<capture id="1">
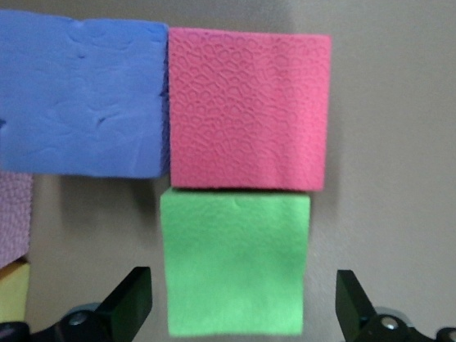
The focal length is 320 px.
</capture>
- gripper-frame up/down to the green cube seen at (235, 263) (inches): up by 1
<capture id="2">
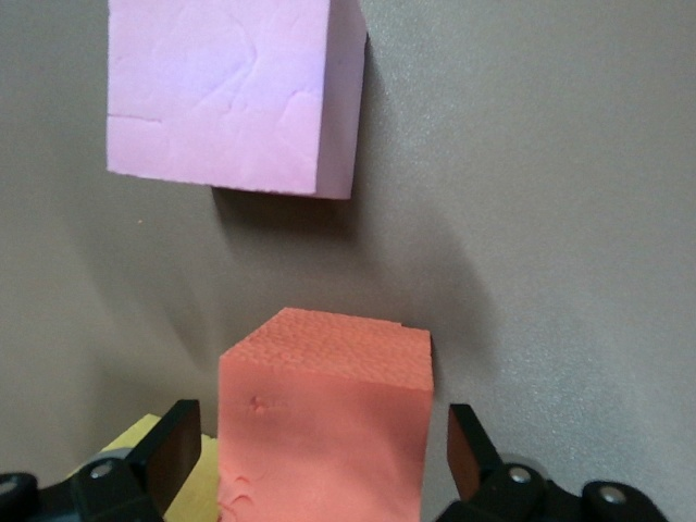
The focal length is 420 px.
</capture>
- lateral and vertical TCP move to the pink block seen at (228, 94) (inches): left by 1 and up by 4
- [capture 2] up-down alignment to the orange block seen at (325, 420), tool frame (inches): up by 1
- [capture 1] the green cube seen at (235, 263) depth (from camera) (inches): 5
